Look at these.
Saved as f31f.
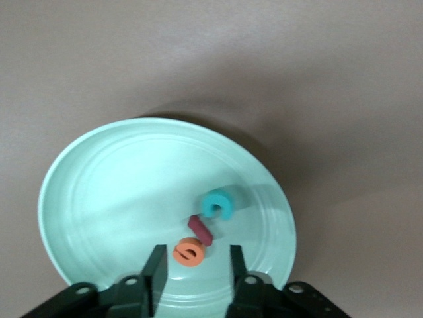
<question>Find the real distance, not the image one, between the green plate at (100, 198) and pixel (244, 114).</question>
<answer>approximately 13.2 cm</answer>
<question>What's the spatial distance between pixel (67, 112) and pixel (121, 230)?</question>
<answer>approximately 10.4 cm</answer>
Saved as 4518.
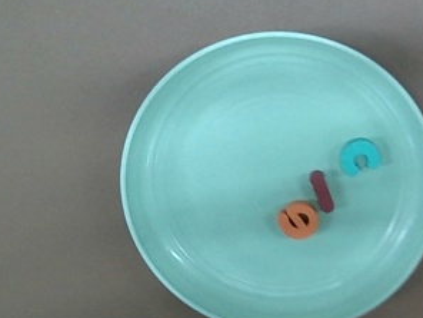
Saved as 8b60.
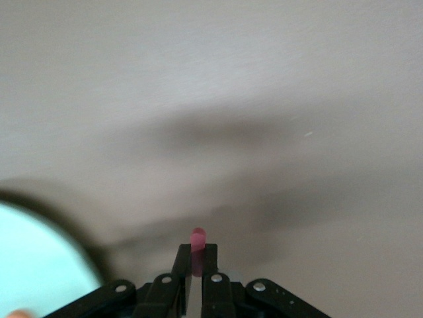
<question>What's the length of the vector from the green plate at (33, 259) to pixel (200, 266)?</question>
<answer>approximately 14.4 cm</answer>
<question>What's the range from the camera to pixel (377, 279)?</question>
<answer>approximately 20.5 cm</answer>
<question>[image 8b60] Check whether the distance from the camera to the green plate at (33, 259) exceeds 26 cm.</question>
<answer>no</answer>
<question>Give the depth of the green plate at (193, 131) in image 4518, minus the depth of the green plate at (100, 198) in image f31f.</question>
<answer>14.9 cm</answer>
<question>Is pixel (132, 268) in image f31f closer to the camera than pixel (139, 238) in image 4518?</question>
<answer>yes</answer>
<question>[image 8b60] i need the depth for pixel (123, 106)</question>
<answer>approximately 17.9 cm</answer>
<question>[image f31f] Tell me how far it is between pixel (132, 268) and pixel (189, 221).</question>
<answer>approximately 7.7 cm</answer>
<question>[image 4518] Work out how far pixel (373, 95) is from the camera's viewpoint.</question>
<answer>approximately 32.5 cm</answer>
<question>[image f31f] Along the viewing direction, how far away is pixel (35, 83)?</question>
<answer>approximately 18.3 cm</answer>
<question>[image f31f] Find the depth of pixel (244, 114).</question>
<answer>approximately 17.8 cm</answer>
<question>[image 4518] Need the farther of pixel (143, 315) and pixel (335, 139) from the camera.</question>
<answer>pixel (143, 315)</answer>
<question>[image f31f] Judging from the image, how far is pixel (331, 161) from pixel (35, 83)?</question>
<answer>approximately 22.1 cm</answer>
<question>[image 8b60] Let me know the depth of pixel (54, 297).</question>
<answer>approximately 20.5 cm</answer>
